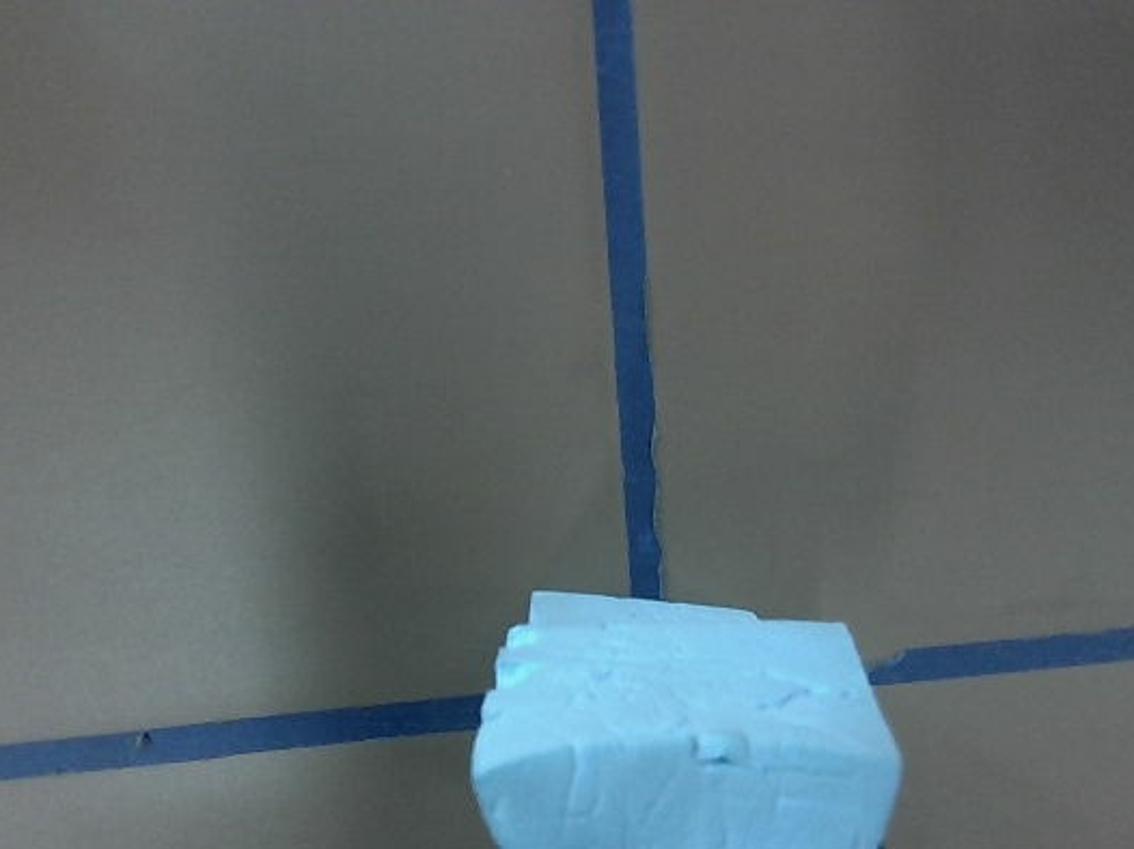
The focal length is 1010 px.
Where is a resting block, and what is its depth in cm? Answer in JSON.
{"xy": [684, 766], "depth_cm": 14.0}
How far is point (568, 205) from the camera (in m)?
0.257
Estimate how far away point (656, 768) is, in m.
0.140
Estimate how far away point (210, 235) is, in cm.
25.3
